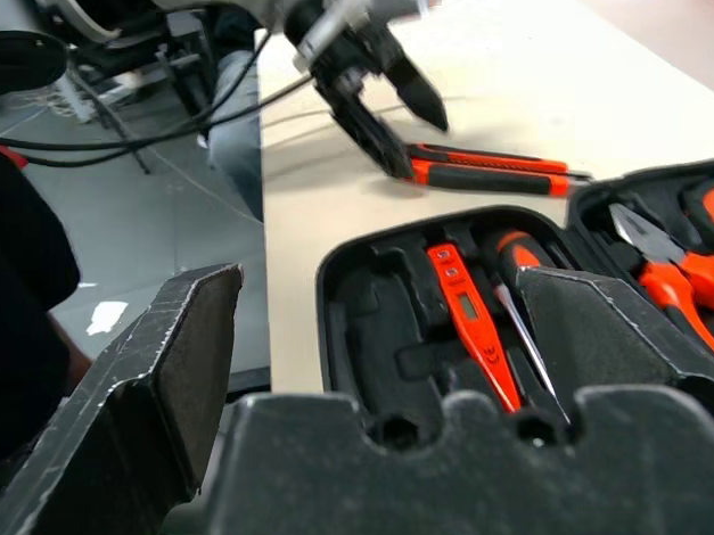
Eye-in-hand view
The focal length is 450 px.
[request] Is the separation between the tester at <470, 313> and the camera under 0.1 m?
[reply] no
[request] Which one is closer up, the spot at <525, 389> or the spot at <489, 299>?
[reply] spot at <525, 389>
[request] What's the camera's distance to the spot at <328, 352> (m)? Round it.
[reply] 0.22
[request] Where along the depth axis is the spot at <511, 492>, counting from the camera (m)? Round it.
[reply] 0.04
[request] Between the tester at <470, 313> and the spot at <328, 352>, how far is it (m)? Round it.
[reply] 0.08
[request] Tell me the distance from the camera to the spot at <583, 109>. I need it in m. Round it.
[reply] 0.38
